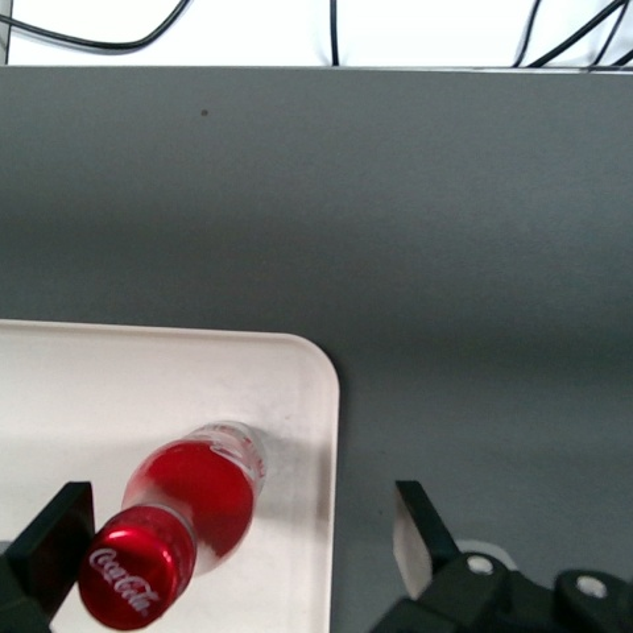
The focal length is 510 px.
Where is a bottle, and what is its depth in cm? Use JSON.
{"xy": [182, 520], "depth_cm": 14.2}
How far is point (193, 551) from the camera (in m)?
0.140
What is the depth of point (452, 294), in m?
0.324
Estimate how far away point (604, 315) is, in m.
0.318
